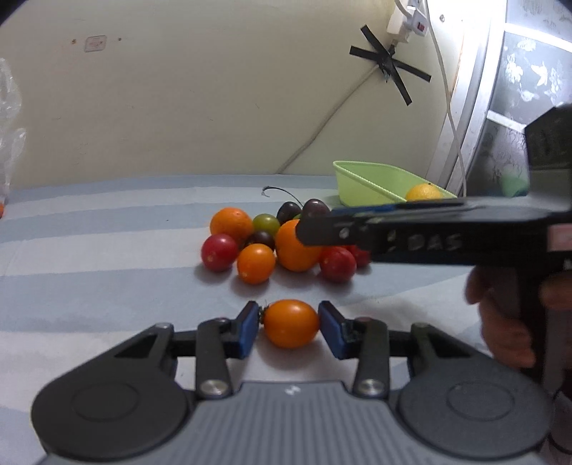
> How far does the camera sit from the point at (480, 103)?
around 0.485 meters
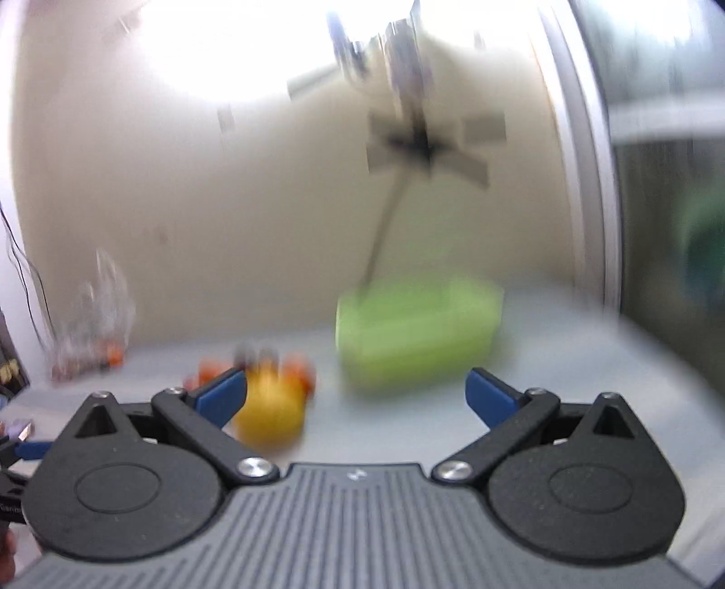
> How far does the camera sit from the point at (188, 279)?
around 0.608 meters
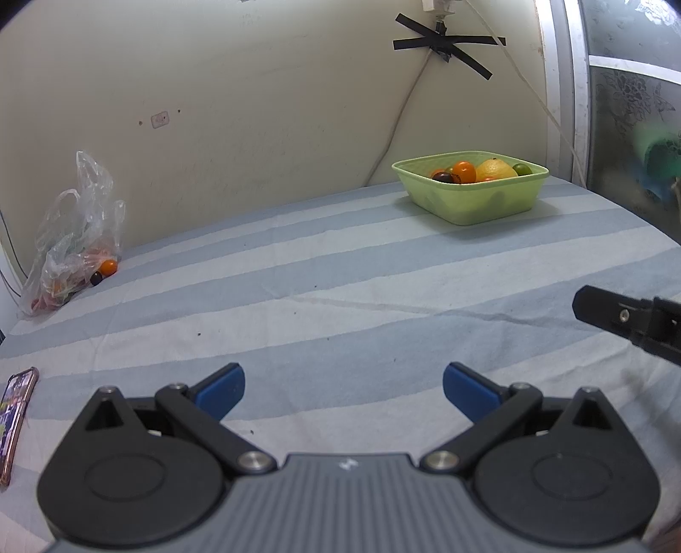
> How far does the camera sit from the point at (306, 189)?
around 0.548 meters
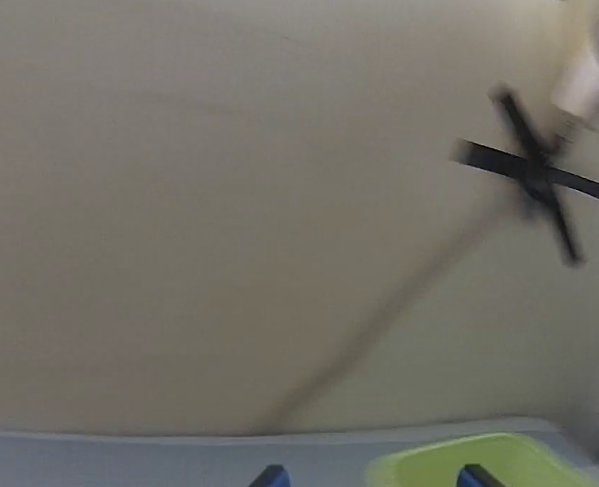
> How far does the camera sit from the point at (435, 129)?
around 0.379 meters
